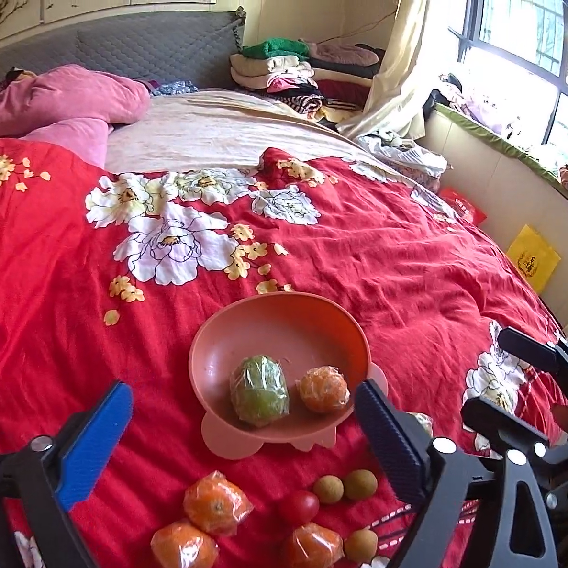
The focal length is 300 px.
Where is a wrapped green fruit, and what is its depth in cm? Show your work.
Position in the image: (260, 390)
Edge pixels: (250, 357), (266, 425)
Size in pixels = √((266 - 250)² + (425 - 357)²) = 70 px
Real size ≈ 5.3 cm
Depth = focal length · real size / size in pixels = 300 · 5.3 / 70 = 22.7 cm
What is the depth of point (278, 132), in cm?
77.4
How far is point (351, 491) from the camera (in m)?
0.178
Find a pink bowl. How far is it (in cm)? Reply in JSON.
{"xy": [222, 335], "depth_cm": 25.7}
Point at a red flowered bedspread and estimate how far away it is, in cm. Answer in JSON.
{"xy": [338, 268], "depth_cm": 33.1}
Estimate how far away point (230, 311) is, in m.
0.265
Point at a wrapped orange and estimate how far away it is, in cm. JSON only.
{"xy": [324, 388], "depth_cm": 21.6}
